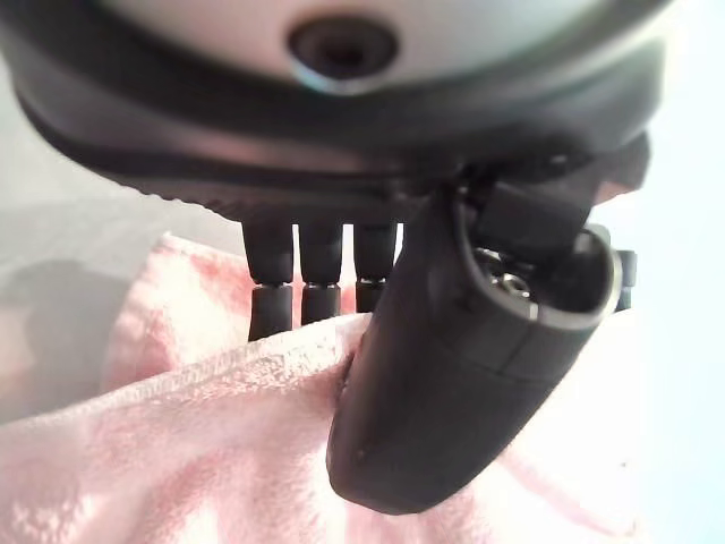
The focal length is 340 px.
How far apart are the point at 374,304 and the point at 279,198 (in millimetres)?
71

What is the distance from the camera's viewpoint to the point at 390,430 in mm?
71

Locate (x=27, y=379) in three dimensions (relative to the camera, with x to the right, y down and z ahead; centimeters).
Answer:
(-17.6, 5.0, 17.8)

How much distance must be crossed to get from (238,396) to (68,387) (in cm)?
13.8

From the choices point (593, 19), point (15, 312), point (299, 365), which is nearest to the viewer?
point (593, 19)

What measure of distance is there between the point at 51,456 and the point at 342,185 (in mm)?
147

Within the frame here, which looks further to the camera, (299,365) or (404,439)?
(299,365)

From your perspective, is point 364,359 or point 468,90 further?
point 364,359

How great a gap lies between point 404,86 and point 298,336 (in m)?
0.073

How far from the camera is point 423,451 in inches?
2.73

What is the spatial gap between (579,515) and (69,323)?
281mm

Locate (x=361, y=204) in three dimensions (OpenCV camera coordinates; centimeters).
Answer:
(0.0, -1.5, 6.6)

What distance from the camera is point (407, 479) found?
0.244 ft

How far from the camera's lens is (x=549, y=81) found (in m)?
0.045

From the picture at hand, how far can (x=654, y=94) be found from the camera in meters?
0.047

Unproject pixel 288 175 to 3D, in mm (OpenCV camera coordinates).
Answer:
(-13, -19, 61)

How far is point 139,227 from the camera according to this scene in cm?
22.6

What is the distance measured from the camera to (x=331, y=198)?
0.066 meters

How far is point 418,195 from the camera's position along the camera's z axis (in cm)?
6.2

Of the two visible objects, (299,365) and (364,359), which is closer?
(364,359)

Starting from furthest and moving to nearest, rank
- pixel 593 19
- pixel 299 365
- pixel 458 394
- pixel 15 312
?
pixel 15 312
pixel 299 365
pixel 458 394
pixel 593 19

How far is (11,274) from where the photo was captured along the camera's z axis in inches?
7.93

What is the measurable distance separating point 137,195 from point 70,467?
6.55 inches
